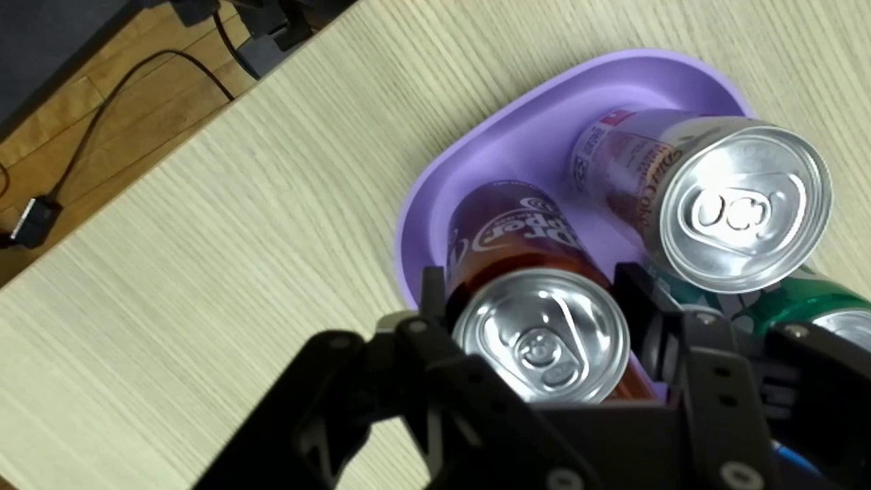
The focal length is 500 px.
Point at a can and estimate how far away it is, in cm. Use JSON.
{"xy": [712, 181], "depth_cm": 15.5}
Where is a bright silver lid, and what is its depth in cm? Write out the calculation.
Pixel: (542, 325)
Endpoints: (489, 283), (615, 386)
Apparent span = sqrt((615 - 489)^2 + (386 - 283)^2) = 163 px
Physical span: about 5.0 cm
Depth = focal length * physical span / apparent span = 500 * 5.0 / 163 = 15.3 cm
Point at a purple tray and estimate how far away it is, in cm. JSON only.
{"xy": [518, 145], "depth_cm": 25.5}
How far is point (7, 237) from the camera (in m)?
1.035
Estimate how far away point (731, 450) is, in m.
0.073
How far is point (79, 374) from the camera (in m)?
0.301
